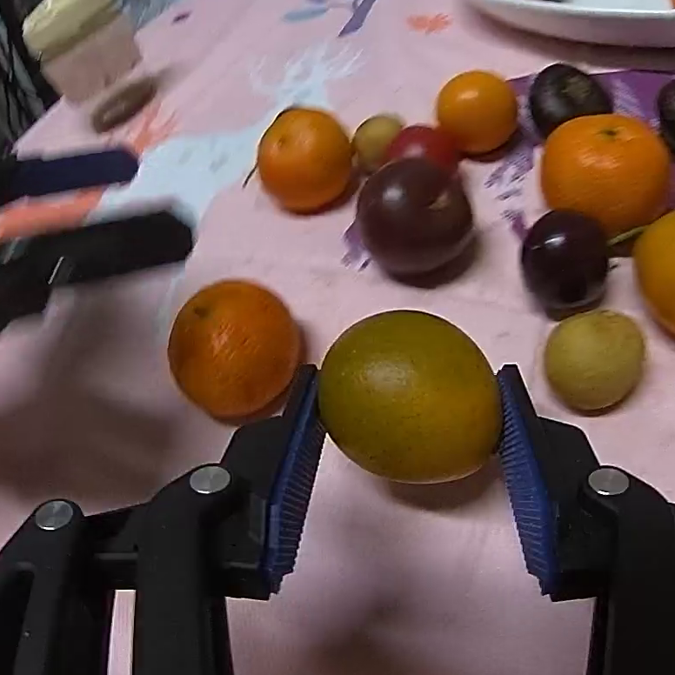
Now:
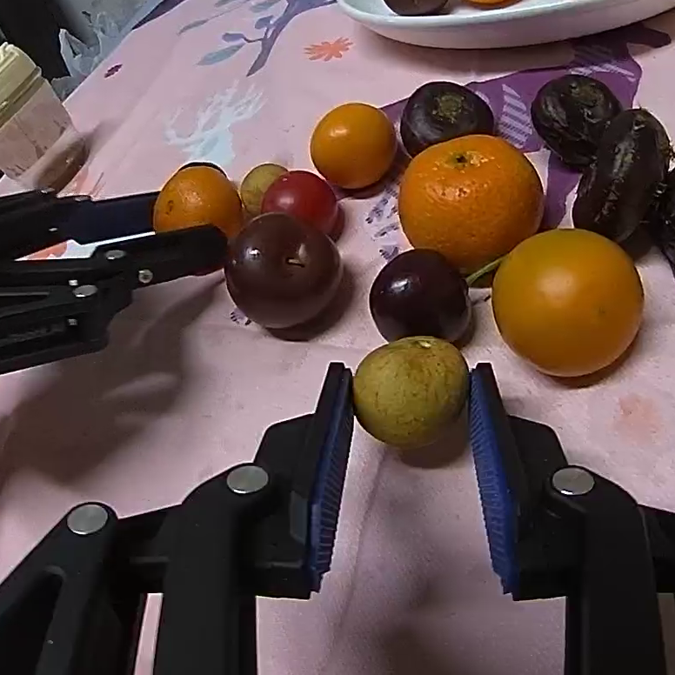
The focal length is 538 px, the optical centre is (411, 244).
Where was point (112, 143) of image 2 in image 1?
[186, 85]
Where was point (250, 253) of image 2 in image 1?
[391, 193]
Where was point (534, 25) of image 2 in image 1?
[647, 29]
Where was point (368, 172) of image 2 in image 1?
[490, 138]
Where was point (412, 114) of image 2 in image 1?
[541, 90]
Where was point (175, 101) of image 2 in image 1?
[257, 52]
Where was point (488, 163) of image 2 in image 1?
[635, 140]
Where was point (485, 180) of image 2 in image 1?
[634, 154]
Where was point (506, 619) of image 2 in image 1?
hidden
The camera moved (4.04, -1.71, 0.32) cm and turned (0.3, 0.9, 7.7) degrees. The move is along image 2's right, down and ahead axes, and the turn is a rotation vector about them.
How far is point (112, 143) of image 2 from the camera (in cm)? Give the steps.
Match in image 1: (186, 85)
Lens distortion: too large to triangulate
Depth by eye ≈ 37.4 cm
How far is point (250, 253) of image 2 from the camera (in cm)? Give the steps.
Match in image 1: (391, 193)
Lens distortion: small
Without the rotation = (391, 193) rotated by (-0.3, -0.9, -7.7) degrees = (376, 199)
Parallax in x = 376 − 250 = 126 px
Pixels from centre = 376 − 411 = -35 px
Depth = (focal length × move right − pixels from centre × move ahead) / parallax = (538 × 4.04 − (-35) × 0.32) / 126 = (2173.52 − (-11.2)) / 126 = 2184.72 / 126 = 17.3 cm
